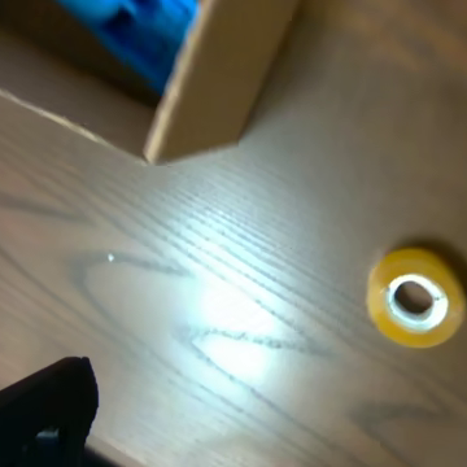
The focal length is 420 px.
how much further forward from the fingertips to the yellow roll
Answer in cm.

13.4 cm

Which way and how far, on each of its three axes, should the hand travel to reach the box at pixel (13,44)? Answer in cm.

Left 15.9 cm, up 6.9 cm, forward 19.0 cm

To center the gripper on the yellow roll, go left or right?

Right

